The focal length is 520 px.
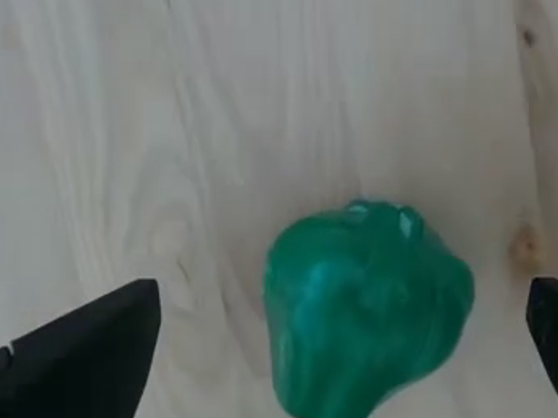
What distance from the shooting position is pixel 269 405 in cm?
15.1

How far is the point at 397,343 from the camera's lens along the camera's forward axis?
107 millimetres

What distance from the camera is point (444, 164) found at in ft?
0.441

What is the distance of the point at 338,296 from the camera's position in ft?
0.348

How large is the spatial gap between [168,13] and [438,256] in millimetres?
98

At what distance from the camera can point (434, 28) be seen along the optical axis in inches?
5.19

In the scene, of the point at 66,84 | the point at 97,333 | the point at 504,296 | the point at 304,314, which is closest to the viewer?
the point at 97,333

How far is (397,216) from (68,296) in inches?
4.11

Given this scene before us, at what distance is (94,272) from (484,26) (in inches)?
5.08

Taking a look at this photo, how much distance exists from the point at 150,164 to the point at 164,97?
2.0cm

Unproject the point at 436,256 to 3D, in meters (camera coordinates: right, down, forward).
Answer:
(0.035, 0.010, 0.113)

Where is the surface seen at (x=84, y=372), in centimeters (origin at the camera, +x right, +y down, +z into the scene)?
(-2.9, 2.4, 7.8)

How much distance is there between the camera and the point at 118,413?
0.294ft

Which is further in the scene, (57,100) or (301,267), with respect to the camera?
(57,100)

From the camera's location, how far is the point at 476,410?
13.8cm

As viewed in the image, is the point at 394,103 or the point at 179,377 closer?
the point at 394,103

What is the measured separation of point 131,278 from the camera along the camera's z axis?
0.512 feet

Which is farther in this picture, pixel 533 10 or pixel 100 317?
pixel 533 10

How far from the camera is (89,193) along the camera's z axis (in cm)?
15.7

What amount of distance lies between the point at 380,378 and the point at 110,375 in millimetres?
55

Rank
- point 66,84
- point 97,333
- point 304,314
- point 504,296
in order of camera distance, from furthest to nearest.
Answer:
point 66,84 > point 504,296 > point 304,314 > point 97,333

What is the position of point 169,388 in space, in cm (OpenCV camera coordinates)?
(-3.3, 5.4, 15.7)

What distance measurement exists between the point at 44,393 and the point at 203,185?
8.6 centimetres
